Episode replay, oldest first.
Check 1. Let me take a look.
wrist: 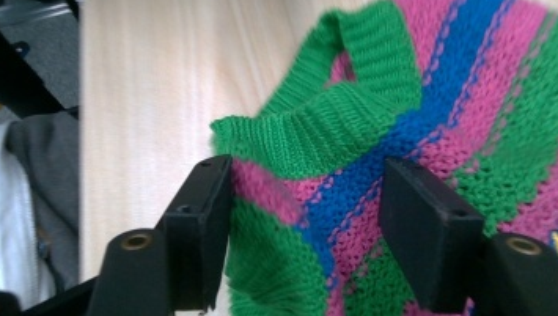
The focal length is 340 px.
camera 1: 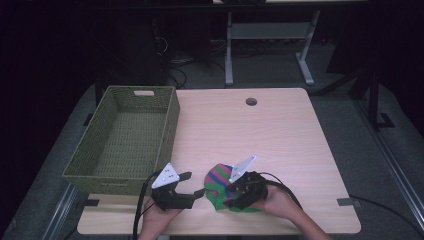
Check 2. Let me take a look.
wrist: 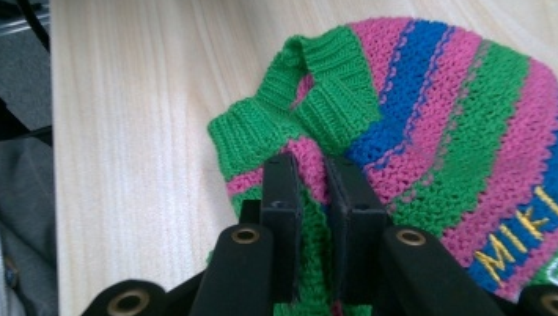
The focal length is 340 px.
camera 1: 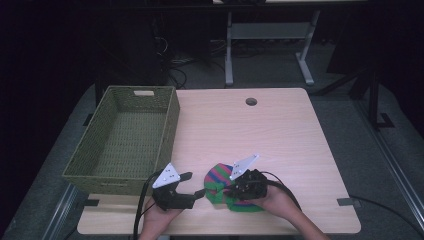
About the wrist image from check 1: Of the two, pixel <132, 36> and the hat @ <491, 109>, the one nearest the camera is the hat @ <491, 109>.
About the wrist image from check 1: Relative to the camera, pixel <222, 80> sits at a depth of 15.9 centimetres.
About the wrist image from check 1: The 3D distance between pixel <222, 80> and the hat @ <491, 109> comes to 10.8 centimetres.
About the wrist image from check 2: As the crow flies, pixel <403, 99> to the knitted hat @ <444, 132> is 1.9 centimetres.
